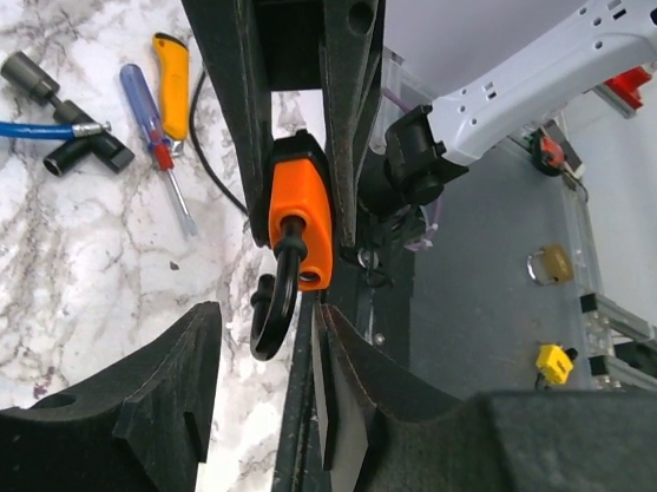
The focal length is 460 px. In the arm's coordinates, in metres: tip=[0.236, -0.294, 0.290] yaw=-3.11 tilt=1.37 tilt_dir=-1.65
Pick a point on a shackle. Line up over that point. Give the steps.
Shackle: at (274, 310)
Spot straight below the gripper: (266, 315)
Offset right in the image ≈ -0.006 m
Offset up in the image ≈ -0.005 m
Image right, in the arm's axes = (cos(yaw), sin(yaw)) = (cos(-3.11), sin(-3.11)) = (-1.000, -0.032)
Image up, in the arm's axes = (-sin(yaw), cos(yaw)) = (0.032, -1.000)
Move = offset right × image right + offset up × image up = -0.006 × (-1.000, -0.032) + (-0.005) × (0.032, -1.000) = (0.006, 0.005) m
Target = tip + move = (0.236, -0.294) + (0.006, 0.005) = (0.242, -0.289) m
Distance to move = √(0.006² + 0.005²) = 0.008 m
Lined up before moving (within 0.02 m)? 0.008 < 0.02, so yes
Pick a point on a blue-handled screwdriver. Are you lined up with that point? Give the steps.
Blue-handled screwdriver: at (148, 128)
Spot straight below the gripper: (266, 315)
Offset right in the image ≈ -0.016 m
Offset up in the image ≈ 0.268 m
Image right, in the arm's axes = (cos(yaw), sin(yaw)) = (cos(-3.11), sin(-3.11)) = (-1.000, -0.032)
Image up, in the arm's axes = (-sin(yaw), cos(yaw)) = (0.032, -1.000)
Move = offset right × image right + offset up × image up = -0.016 × (-1.000, -0.032) + 0.268 × (0.032, -1.000) = (0.025, -0.267) m
Target = tip + move = (0.236, -0.294) + (0.025, -0.267) = (0.261, -0.561) m
Distance to move = √(0.025² + (-0.267)²) = 0.268 m
Lined up (within 0.02 m)? 0.268 ≥ 0.02, so no
